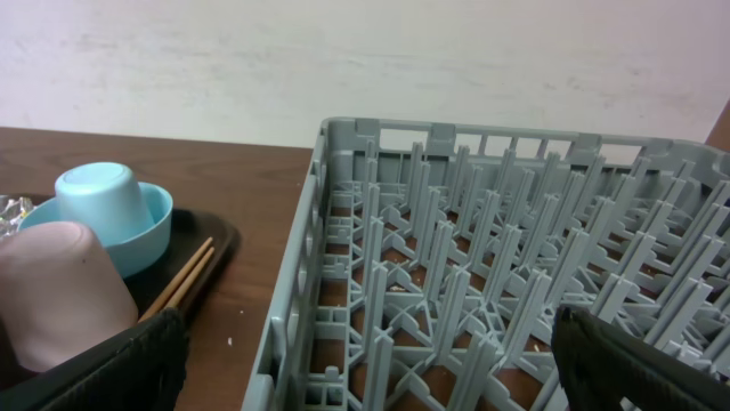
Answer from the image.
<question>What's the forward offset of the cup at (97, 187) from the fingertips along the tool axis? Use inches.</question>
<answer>7.9 in.</answer>
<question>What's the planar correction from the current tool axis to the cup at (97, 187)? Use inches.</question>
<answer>Left 8.4 in / down 1.5 in.</answer>
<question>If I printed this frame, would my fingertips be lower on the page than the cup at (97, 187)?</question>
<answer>Yes.</answer>
